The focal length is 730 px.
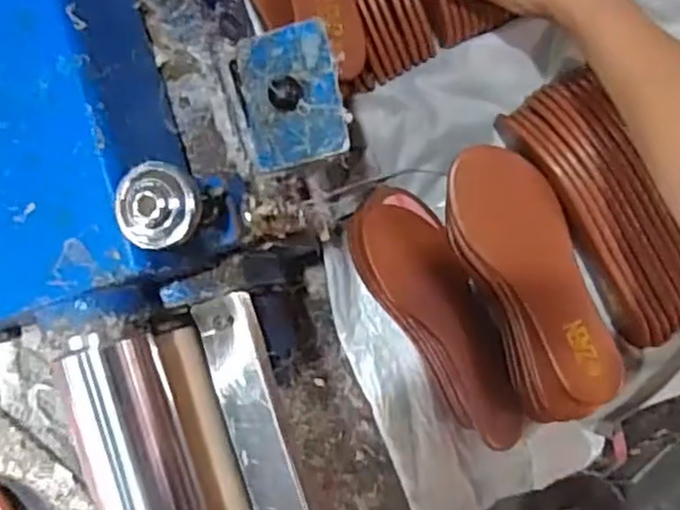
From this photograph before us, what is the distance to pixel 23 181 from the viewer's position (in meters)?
0.376

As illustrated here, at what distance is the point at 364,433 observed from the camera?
26.98 inches

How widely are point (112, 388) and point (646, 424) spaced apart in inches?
18.75

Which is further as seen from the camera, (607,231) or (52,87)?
(607,231)

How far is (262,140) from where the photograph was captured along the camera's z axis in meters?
0.455

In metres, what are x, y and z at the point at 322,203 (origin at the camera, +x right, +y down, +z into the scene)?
(-0.016, -0.045, 0.634)

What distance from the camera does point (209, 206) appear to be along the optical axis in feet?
1.294

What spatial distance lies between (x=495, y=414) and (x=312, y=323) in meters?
0.190

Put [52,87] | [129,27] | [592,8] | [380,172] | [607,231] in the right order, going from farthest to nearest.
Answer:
[380,172] → [607,231] → [592,8] → [129,27] → [52,87]

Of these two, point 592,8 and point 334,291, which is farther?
point 334,291

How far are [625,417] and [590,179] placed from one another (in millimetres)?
217

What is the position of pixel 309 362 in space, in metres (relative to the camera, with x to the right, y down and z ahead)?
(-0.029, 0.102, 0.691)

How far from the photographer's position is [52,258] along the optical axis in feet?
1.216

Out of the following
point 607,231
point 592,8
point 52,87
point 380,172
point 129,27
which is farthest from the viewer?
point 380,172

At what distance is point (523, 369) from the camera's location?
1.989 ft

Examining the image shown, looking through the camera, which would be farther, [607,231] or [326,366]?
[326,366]

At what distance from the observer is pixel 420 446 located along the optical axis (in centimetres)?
66.7

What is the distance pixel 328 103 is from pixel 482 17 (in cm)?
25.2

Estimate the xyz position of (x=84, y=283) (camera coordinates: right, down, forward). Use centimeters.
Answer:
(-12.9, 1.4, 36.7)

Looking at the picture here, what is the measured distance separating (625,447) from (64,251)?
0.514 metres

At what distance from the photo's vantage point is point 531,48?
0.640 metres

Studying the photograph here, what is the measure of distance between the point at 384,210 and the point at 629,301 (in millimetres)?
216

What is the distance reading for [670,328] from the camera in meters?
0.592
